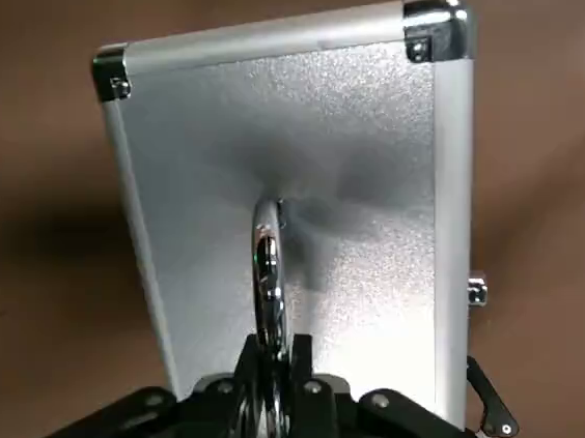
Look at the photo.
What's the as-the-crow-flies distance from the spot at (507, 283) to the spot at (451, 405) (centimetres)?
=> 30.4 cm
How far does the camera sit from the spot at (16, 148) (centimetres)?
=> 32.4 cm
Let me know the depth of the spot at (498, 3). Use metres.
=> 0.341 m
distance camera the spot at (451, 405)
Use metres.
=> 0.161 m
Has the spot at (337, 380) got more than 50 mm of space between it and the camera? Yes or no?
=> yes
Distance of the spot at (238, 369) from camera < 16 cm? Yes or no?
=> yes
